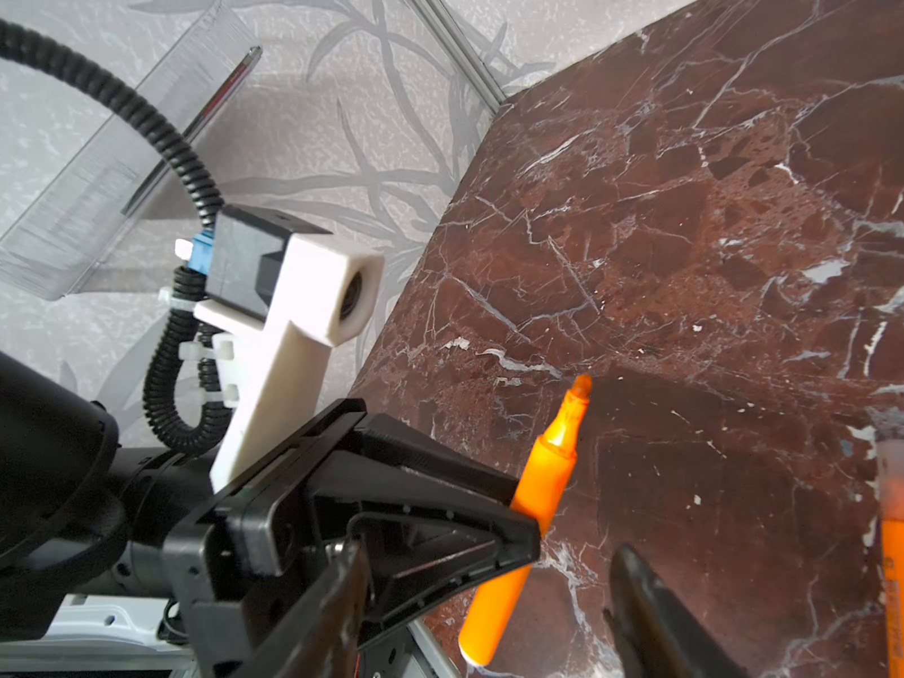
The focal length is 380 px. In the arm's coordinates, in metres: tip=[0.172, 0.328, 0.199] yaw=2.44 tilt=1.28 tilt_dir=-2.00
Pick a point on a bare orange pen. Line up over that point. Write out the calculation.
Bare orange pen: at (551, 462)
Where the gripper would land: (717, 625)
Offset right in the image ≈ 0.006 m (as if seen from straight overhead; perspective puts the point's pixel left of the landing spot)
Offset up in the image ≈ 0.032 m
Image right, in the arm's axes = (cos(yaw), sin(yaw)) = (cos(2.44), sin(2.44)) = (-0.764, 0.645)
Image up, in the arm's axes = (-sin(yaw), cos(yaw)) = (-0.645, -0.764)
Move = offset right · image right + offset up · image up = 0.006 · (-0.764, 0.645) + 0.032 · (-0.645, -0.764) = (-0.025, -0.021) m
Goal = tip + move = (0.172, 0.328) + (-0.025, -0.021) = (0.147, 0.307) m
Length of the move = √((-0.025)² + (-0.021)²) = 0.033 m
Lined up before the move (within 0.02 m)? 0.033 ≥ 0.02, so no
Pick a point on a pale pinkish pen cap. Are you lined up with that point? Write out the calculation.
Pale pinkish pen cap: at (901, 457)
Where the gripper would land: (717, 625)
Offset right in the image ≈ 0.104 m
Offset up in the image ≈ 0.052 m
Image right, in the arm's axes = (cos(yaw), sin(yaw)) = (cos(2.44), sin(2.44)) = (-0.764, 0.645)
Image up, in the arm's axes = (-sin(yaw), cos(yaw)) = (-0.645, -0.764)
Move = offset right · image right + offset up · image up = 0.104 · (-0.764, 0.645) + 0.052 · (-0.645, -0.764) = (-0.113, 0.027) m
Goal = tip + move = (0.172, 0.328) + (-0.113, 0.027) = (0.059, 0.355) m
Length of the move = √((-0.113)² + 0.027²) = 0.116 m
Lined up (within 0.02 m)? 0.116 ≥ 0.02, so no
